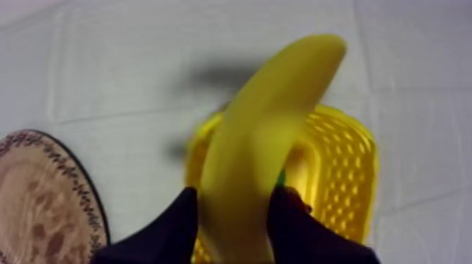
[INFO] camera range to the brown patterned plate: 32.5 cm
